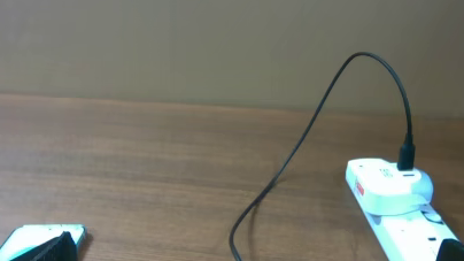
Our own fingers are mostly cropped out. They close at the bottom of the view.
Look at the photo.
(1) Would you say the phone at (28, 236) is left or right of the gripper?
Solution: left
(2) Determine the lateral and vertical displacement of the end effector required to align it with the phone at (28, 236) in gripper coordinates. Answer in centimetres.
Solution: 21 to the left; 17 down
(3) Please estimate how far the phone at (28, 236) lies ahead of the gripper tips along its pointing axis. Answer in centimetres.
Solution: 19
